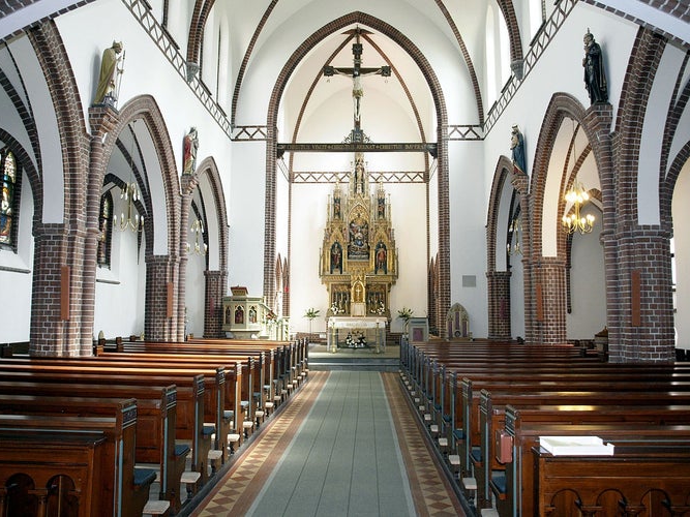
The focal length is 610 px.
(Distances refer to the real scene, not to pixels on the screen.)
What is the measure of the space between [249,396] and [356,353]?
12941 mm

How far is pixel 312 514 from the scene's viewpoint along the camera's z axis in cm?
534

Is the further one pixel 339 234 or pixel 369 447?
pixel 339 234

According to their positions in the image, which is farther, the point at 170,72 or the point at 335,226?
the point at 335,226

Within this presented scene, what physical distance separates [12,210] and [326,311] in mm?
15024

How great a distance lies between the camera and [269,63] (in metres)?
21.5

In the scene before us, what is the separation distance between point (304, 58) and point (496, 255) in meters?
9.63

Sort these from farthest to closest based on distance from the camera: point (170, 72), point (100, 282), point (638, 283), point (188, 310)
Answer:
point (188, 310)
point (100, 282)
point (170, 72)
point (638, 283)

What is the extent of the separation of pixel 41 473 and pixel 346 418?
24.4ft

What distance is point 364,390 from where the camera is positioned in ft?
46.0

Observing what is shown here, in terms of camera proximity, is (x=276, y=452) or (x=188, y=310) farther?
(x=188, y=310)

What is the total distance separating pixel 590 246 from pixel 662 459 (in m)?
20.9

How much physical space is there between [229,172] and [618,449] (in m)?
19.3

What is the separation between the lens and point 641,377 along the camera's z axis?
6978 mm

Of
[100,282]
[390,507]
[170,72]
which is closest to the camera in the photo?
[390,507]

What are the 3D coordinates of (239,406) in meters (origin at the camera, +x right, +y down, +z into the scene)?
(-1.34, 1.88, 7.78)

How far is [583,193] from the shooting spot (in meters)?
11.5

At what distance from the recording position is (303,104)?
26372mm

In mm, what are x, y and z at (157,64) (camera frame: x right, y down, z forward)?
(-4207, -4359, 13782)

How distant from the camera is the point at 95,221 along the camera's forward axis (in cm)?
1053

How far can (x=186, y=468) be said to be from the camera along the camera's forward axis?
21.5ft

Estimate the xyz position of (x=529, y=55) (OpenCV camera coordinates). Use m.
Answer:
(4.54, -5.01, 15.12)

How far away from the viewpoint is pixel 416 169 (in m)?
28.2
